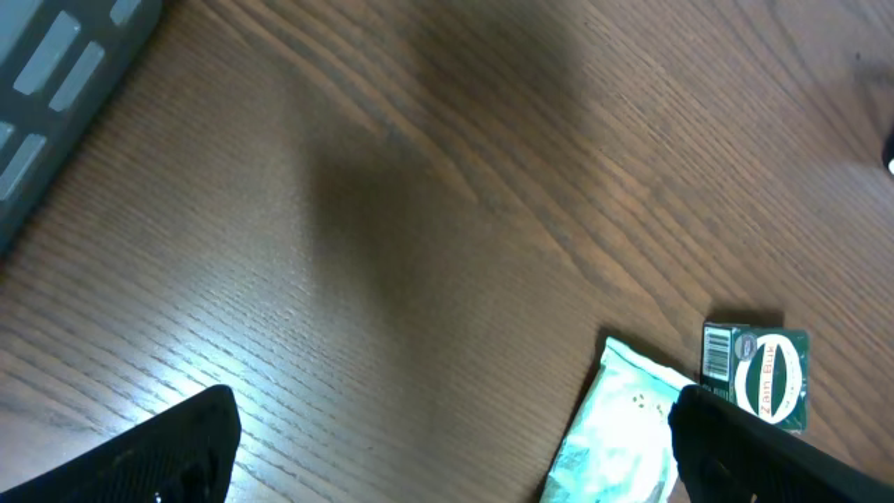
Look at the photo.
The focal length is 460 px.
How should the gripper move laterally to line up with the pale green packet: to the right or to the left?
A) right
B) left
A
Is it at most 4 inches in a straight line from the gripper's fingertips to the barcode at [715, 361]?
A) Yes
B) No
B
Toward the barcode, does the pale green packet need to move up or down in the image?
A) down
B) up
B
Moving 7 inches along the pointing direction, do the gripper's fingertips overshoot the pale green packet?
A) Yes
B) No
A
